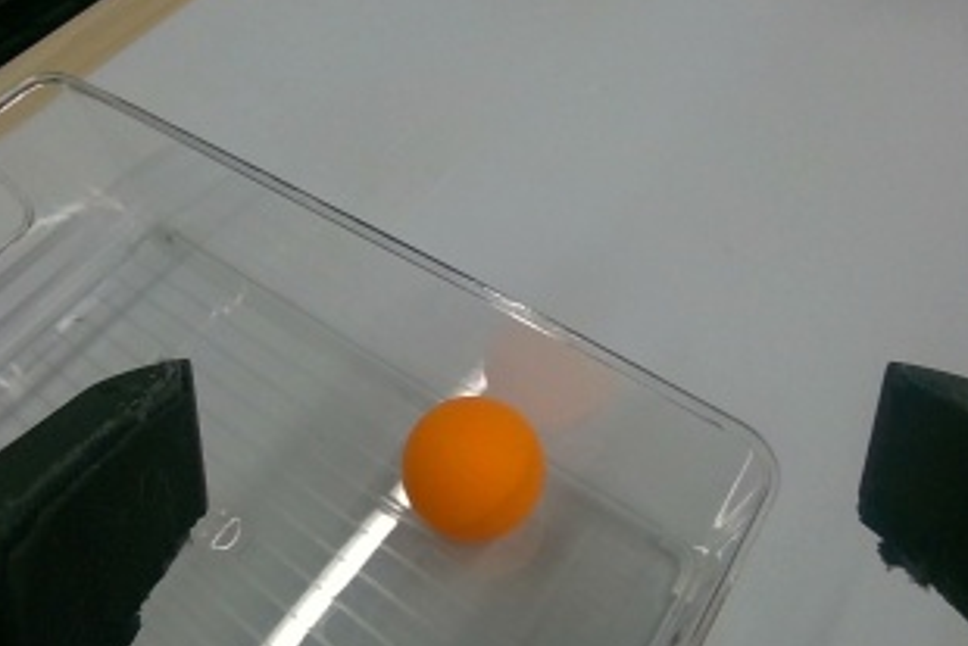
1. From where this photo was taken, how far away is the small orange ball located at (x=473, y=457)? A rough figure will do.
18 centimetres
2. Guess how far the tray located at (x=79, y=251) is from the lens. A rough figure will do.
30 centimetres
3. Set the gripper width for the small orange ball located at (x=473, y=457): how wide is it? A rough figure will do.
4 centimetres
